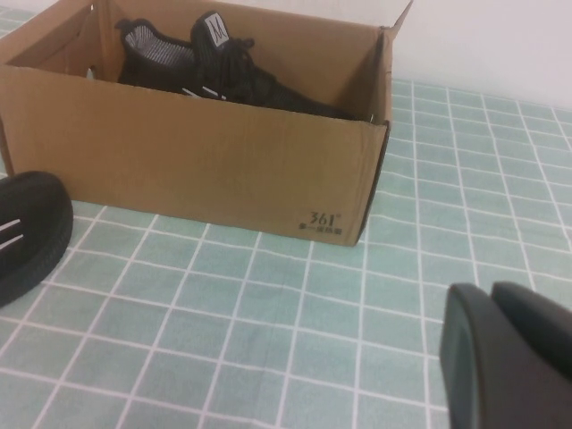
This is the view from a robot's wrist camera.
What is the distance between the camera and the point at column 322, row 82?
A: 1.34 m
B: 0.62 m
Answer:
B: 0.62 m
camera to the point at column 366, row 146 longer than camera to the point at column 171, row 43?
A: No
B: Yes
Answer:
A: No
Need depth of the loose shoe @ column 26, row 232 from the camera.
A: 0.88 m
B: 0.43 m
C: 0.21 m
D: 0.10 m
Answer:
B: 0.43 m
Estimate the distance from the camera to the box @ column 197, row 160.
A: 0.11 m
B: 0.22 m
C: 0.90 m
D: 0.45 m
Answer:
D: 0.45 m
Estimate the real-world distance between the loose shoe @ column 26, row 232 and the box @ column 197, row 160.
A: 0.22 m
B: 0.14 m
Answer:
B: 0.14 m
